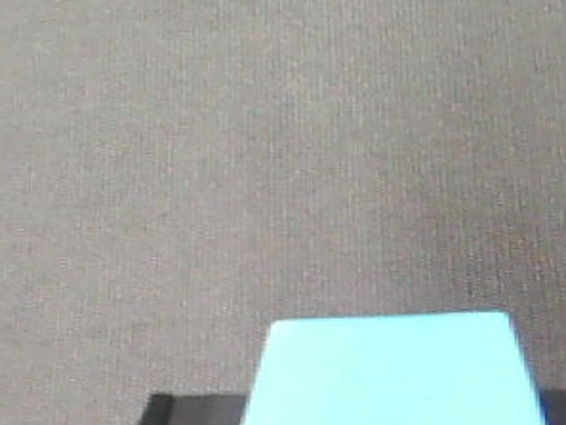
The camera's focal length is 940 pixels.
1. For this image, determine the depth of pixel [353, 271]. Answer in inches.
Approximately 12.8 in.
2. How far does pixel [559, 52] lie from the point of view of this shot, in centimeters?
Approximately 33.0 cm.
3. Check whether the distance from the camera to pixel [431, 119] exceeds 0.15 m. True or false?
True.
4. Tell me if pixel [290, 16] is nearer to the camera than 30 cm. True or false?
False.
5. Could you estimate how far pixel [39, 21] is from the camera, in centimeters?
Approximately 39.1 cm.
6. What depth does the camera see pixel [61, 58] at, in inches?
Approximately 15.1 in.
